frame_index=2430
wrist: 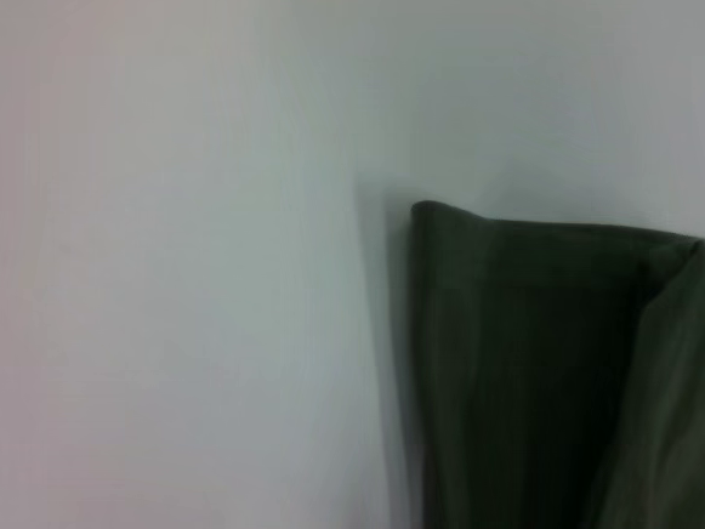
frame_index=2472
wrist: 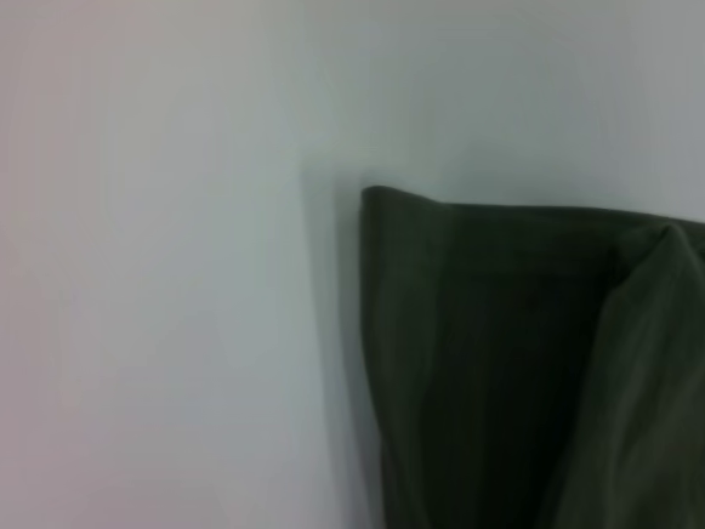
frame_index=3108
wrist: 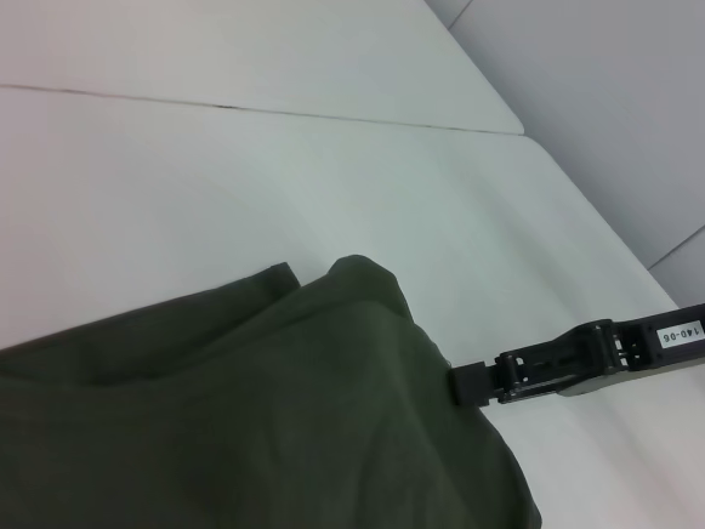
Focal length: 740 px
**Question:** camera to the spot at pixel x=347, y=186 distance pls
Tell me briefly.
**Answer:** Maybe 52.3 cm.

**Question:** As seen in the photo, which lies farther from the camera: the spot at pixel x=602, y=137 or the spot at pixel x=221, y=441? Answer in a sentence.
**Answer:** The spot at pixel x=602, y=137, it's more distant.

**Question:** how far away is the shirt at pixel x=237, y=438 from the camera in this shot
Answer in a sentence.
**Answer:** It's about 30.6 cm away.

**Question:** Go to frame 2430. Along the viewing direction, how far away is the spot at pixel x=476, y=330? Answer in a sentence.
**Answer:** Its depth is about 21.6 cm.

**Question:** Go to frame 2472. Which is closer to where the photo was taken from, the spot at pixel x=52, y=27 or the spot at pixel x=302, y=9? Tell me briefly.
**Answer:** Looks like the spot at pixel x=52, y=27.

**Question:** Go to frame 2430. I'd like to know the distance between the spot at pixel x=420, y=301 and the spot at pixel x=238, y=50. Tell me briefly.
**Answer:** Just about 8.4 cm.

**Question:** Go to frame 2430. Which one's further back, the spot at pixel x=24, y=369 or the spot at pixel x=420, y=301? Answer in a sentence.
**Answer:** It's the spot at pixel x=420, y=301.

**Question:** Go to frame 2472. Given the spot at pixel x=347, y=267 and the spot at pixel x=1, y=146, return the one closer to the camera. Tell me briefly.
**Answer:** Going with the spot at pixel x=1, y=146.

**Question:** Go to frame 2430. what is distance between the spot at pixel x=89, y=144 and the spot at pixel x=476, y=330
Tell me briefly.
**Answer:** Somewhere around 11.6 cm.

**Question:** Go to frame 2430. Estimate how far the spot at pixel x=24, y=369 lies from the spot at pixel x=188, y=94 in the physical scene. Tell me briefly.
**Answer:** Just about 7.6 cm.

